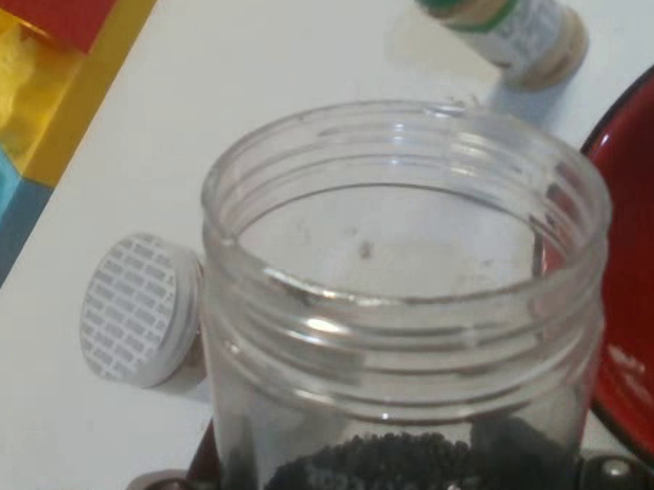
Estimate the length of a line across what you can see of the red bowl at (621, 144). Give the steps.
Physical span ≈ 11.2 cm
Edge pixels: (620, 98), (620, 440)
Apparent span = 440 - 98 = 342 px
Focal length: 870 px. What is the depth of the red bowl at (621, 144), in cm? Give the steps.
Depth = focal length × physical span / apparent span = 870 × 11.2 / 342 = 28.5 cm
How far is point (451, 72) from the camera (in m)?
0.419
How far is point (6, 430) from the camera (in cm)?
63.6
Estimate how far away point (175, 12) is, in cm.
61.3
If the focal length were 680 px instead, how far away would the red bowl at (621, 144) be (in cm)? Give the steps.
Depth = focal length × physical span / apparent span = 680 × 11.2 / 342 = 22.3 cm
